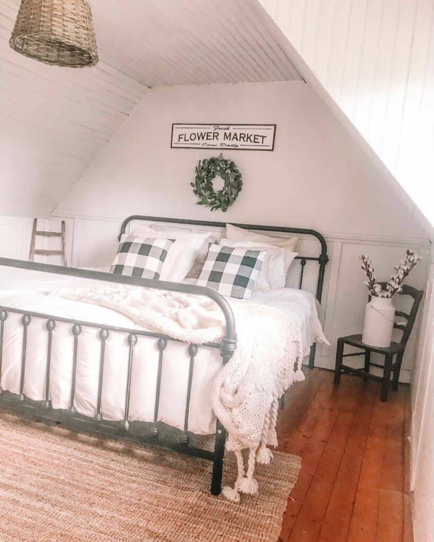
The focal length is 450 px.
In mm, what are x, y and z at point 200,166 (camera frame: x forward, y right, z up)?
(3709, -140, 866)

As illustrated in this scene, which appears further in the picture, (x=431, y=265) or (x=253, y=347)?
(x=431, y=265)

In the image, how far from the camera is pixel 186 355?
170 cm

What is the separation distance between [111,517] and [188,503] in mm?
277

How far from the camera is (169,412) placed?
171 centimetres

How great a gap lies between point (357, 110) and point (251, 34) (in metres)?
1.17

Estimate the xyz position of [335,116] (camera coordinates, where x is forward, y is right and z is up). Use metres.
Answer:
(2.82, 0.75, 0.97)

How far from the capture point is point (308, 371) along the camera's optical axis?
11.0ft

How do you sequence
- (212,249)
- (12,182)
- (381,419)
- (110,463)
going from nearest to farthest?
(110,463) < (381,419) < (212,249) < (12,182)

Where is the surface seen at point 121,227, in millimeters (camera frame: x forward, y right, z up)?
(3922, -834, 378)

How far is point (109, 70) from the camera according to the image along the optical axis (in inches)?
132

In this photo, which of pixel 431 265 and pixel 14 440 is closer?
pixel 14 440

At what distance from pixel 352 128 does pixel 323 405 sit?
1.60m

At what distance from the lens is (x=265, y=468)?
6.27 feet

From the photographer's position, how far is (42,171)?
12.5 ft

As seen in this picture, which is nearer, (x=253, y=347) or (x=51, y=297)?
(x=253, y=347)

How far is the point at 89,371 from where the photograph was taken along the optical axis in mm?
1793

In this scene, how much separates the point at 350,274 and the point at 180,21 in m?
2.05

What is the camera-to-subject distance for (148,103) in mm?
3881

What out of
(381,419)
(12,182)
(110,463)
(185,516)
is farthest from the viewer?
(12,182)

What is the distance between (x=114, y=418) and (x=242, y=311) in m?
0.73

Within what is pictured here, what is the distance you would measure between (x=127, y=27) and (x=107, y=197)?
65.0 inches

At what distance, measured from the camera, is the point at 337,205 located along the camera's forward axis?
11.0 ft
